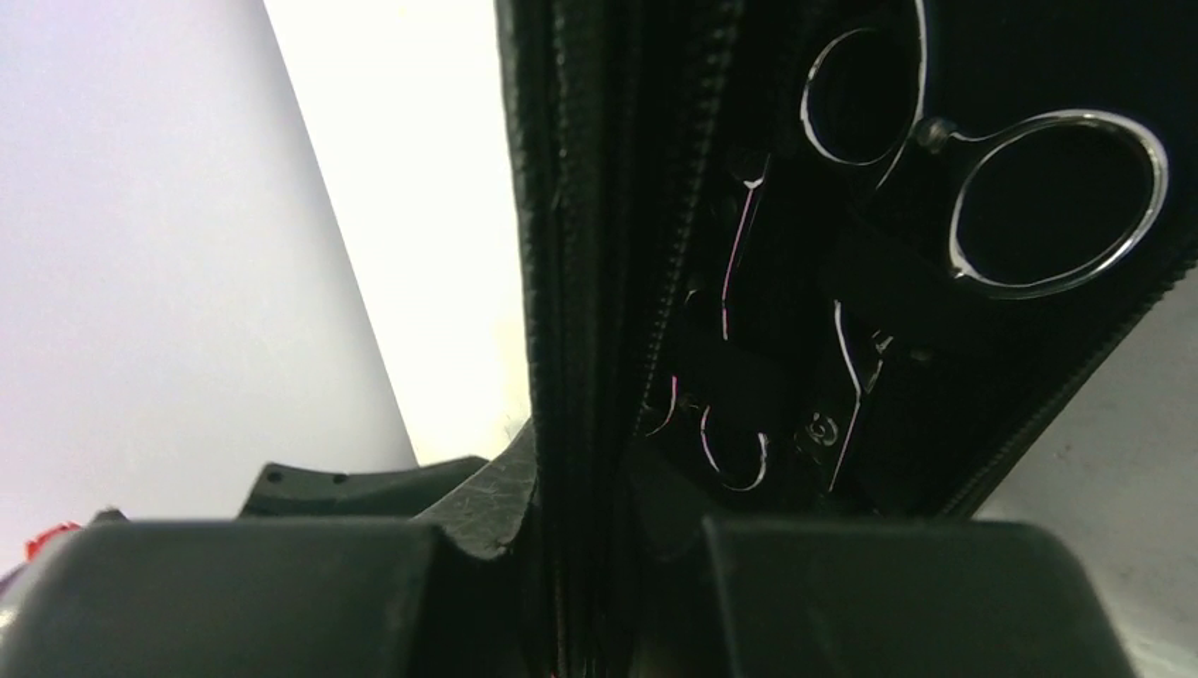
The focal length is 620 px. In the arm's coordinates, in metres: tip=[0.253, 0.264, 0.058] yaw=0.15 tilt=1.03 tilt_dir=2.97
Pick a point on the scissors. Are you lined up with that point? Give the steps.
Scissors: at (875, 123)
Going straight down, the gripper lands at: (672, 375)
Gap right in the image ~ 0.034 m
Gap up in the image ~ 0.072 m
Image right, in the arm's axes = (cos(yaw), sin(yaw)) = (cos(0.15), sin(0.15)) = (0.989, 0.149)
Image up, in the arm's axes = (-sin(yaw), cos(yaw)) = (-0.149, 0.989)
Move = gap right * image right + gap up * image up = 0.034 * (0.989, 0.149) + 0.072 * (-0.149, 0.989) = (0.023, 0.076) m
New position = tip + move = (0.253, 0.264) + (0.023, 0.076) = (0.276, 0.340) m
Length of the move = sqrt(0.023**2 + 0.076**2) = 0.079 m
Lined up (within 0.02 m)? 0.079 >= 0.02, so no
